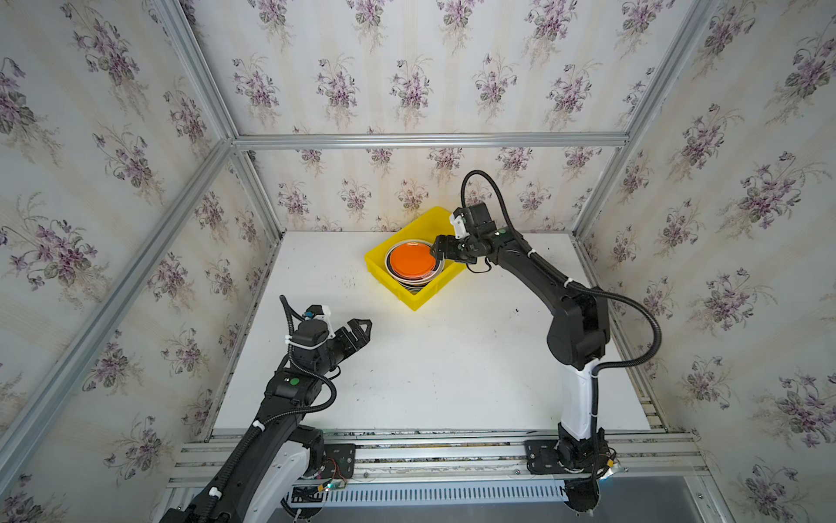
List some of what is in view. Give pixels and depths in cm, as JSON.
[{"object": "aluminium base rail", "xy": [400, 467], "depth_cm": 73.8}]
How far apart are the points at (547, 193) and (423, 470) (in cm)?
98.1
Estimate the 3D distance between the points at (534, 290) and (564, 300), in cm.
7.7
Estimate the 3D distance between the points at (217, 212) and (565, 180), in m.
1.140
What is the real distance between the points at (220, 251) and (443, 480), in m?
0.855
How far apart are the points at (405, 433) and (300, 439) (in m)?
0.277
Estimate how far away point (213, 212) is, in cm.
90.2
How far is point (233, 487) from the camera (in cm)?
42.6
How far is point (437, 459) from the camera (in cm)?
75.7
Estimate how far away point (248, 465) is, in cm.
45.3
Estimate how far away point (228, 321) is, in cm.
95.9
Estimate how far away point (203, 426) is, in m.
0.827
